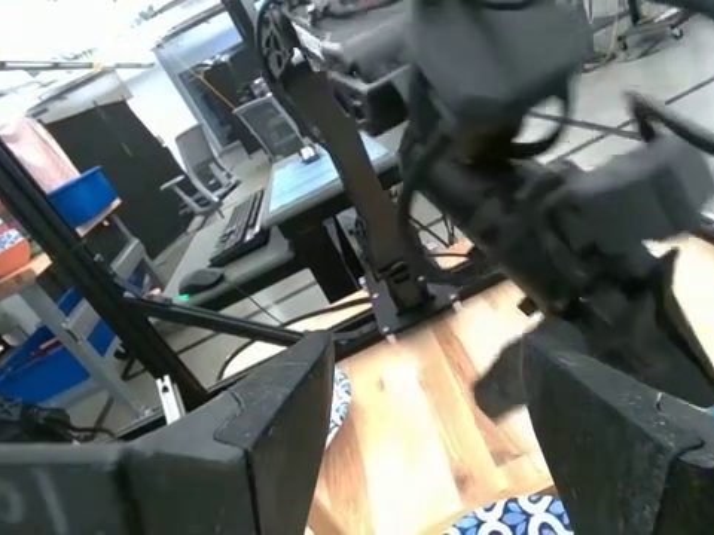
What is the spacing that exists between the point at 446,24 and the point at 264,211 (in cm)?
99.9

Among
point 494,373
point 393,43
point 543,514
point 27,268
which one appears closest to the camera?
point 494,373

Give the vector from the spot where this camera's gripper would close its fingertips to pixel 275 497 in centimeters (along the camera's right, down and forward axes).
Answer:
(-2.9, 1.4, -3.9)

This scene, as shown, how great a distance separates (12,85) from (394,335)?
193.83 inches

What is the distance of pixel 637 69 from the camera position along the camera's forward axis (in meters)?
4.26

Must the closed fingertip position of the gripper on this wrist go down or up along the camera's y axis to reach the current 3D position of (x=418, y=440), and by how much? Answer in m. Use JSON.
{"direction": "down", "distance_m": 0.176}

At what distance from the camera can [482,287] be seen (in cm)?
72.6

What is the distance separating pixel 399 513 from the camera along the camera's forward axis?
46.6 centimetres

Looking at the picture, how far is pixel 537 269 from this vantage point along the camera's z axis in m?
0.24

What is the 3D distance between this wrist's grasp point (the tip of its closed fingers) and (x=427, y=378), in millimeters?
529

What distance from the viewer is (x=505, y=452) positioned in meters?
0.47

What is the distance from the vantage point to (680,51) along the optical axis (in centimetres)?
414.9

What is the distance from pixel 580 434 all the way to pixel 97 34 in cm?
551.4

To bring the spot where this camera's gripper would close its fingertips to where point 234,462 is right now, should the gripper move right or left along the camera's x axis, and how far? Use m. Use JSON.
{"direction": "left", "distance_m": 0.031}

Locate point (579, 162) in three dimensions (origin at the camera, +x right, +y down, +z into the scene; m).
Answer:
(1.481, -0.697, 3.105)

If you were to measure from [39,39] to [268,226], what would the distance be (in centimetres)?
454.1

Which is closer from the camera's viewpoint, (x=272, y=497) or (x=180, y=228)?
(x=272, y=497)

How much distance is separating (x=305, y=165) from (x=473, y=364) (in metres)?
0.86

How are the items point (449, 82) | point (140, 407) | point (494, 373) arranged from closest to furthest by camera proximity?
1. point (449, 82)
2. point (494, 373)
3. point (140, 407)

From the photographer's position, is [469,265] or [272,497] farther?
[469,265]

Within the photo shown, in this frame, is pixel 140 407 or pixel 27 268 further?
pixel 140 407

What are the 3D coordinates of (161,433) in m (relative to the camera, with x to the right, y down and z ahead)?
(-0.026, 0.022, 0.064)

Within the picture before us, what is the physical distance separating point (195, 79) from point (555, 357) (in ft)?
17.87

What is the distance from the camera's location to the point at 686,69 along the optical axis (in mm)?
3703

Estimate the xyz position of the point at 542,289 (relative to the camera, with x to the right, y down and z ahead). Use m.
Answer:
(0.097, 0.011, 0.245)

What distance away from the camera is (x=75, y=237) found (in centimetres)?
62.3

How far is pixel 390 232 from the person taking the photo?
658 millimetres
